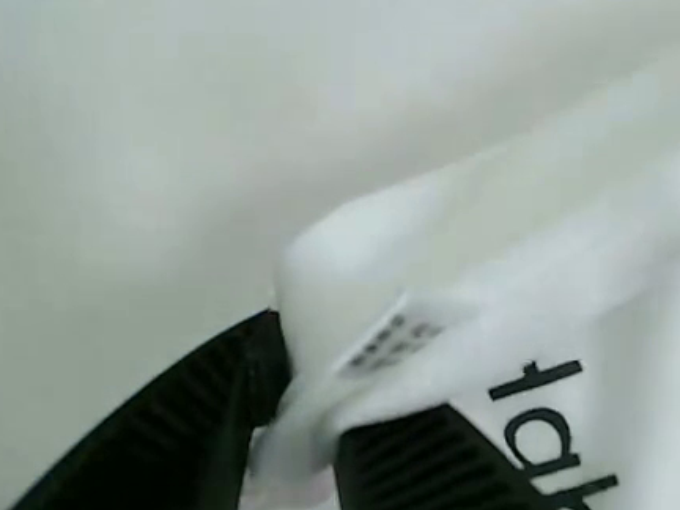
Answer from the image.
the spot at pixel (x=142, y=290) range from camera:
17.4 cm.
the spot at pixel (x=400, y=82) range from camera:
15.8 cm.
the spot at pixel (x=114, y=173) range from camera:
17.5 cm.
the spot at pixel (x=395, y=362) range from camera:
12.0 cm.
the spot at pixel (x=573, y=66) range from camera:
14.9 cm.
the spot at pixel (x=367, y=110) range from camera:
16.0 cm.
